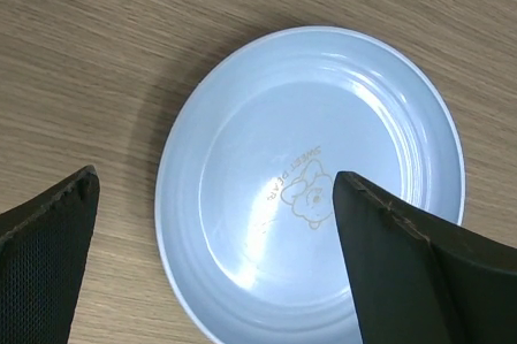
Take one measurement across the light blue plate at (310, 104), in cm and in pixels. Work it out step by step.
Actual size ≈ 19.2 cm
Edge pixels: (200, 327), (402, 55)
Size in the image = √((402 − 200)² + (327 − 55)²) = 339 px
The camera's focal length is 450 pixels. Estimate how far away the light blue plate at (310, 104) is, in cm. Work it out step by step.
Depth = focal length × actual size / size in the image = 450 × 19.2 / 339 = 25.5 cm
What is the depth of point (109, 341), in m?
0.252
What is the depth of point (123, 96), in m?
0.248
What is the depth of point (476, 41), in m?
0.320
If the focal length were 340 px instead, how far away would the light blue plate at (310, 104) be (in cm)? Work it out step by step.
Depth = focal length × actual size / size in the image = 340 × 19.2 / 339 = 19.3 cm
